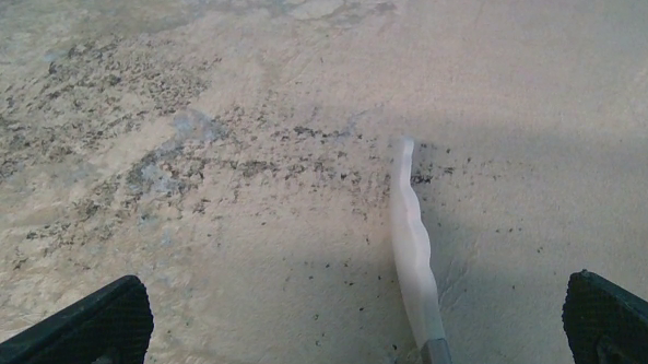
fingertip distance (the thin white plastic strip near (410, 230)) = 104 millimetres.
